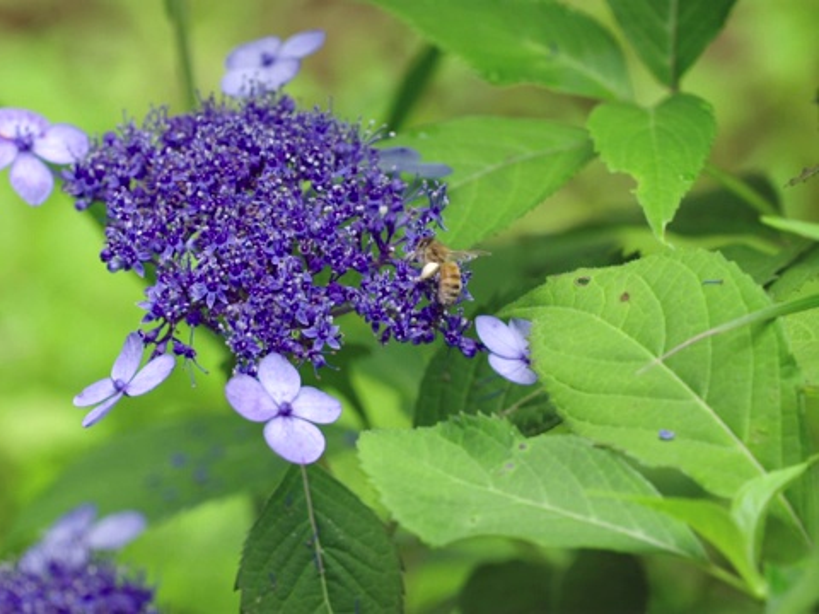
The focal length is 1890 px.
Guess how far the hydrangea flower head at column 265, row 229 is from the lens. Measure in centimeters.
34.1 centimeters.
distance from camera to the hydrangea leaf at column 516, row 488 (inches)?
12.8 inches.
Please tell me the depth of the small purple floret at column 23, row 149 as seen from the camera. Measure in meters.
0.382 meters.
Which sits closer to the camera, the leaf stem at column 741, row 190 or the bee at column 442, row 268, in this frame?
The bee.
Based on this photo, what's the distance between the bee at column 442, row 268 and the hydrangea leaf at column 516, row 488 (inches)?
1.7 inches.
